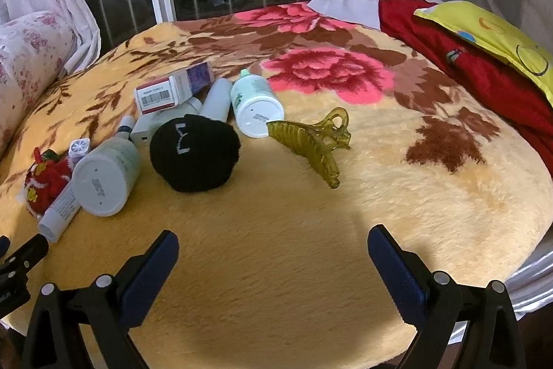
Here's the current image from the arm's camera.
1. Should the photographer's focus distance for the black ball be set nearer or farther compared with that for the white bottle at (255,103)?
nearer
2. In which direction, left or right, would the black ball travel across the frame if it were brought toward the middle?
right
